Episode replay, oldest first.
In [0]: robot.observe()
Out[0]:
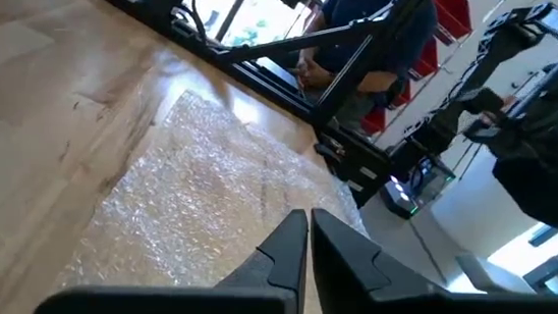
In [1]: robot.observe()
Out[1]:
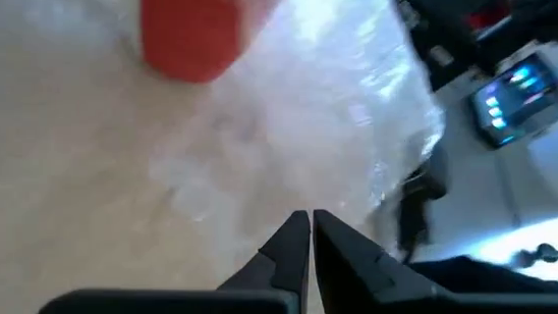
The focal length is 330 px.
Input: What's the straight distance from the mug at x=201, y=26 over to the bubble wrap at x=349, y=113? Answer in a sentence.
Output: A string stretched from the mug at x=201, y=26 to the bubble wrap at x=349, y=113 would measure 0.179 metres.
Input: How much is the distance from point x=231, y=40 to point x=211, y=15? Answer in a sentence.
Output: Point x=231, y=40 and point x=211, y=15 are 0.023 metres apart.
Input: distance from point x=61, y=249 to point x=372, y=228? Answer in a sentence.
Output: The 3D distance between point x=61, y=249 and point x=372, y=228 comes to 0.199 metres.
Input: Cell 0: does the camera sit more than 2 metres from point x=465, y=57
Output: yes
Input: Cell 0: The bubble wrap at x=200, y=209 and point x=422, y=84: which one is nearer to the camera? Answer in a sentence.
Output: Between the bubble wrap at x=200, y=209 and point x=422, y=84, the one that comes first in depth is the bubble wrap at x=200, y=209.
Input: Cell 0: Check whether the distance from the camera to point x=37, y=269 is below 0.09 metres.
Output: no
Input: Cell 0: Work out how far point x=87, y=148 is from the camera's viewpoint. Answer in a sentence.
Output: Measured from the camera, point x=87, y=148 is 0.275 metres away.
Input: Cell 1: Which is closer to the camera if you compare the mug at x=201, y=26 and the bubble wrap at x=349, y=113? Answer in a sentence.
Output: Of the mug at x=201, y=26 and the bubble wrap at x=349, y=113, nearest the camera position is the mug.
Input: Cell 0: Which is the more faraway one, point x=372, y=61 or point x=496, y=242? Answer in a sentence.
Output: Looking at point x=372, y=61 and point x=496, y=242, the one further back is point x=496, y=242.
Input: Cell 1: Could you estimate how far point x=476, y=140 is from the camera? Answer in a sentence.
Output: Looking through the camera, point x=476, y=140 is about 2.522 metres away.
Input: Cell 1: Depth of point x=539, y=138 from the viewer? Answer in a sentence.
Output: The distance between the lens and point x=539, y=138 is 2.821 metres.
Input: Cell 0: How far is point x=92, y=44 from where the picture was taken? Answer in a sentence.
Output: Point x=92, y=44 lies at roughly 0.419 metres from the camera.
